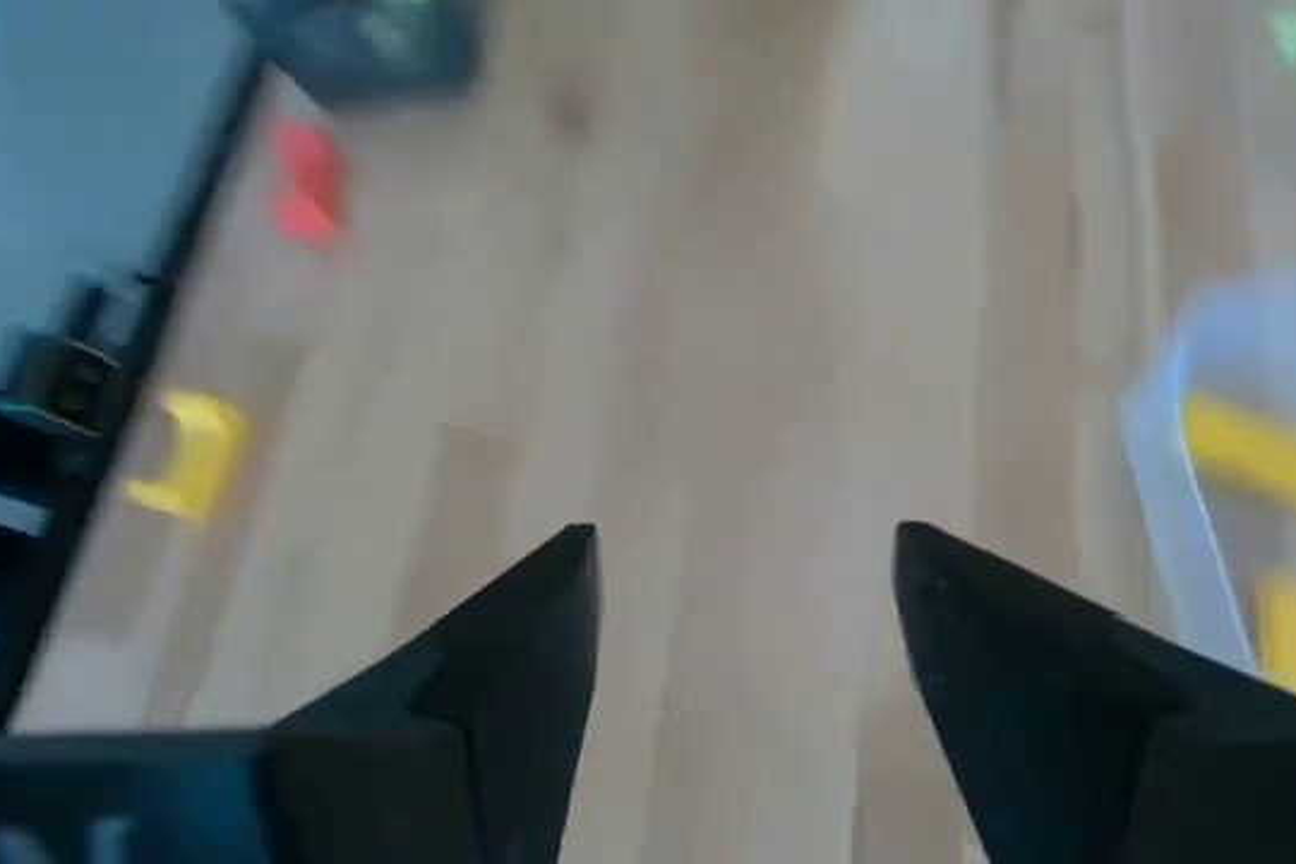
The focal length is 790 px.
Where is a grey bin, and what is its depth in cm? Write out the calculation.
Pixel: (361, 49)
Edges: (265, 54), (478, 54)
Span in pixels = 478 - 265 = 213 px
Real span ~ 13.0 cm
Distance from the camera = focal length * real span / span in pixels = 790 * 13.0 / 213 = 48.2 cm
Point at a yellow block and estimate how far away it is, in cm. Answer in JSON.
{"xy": [1268, 457], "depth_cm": 37.5}
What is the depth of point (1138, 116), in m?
0.446
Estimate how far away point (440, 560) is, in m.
0.404
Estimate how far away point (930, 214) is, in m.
0.439
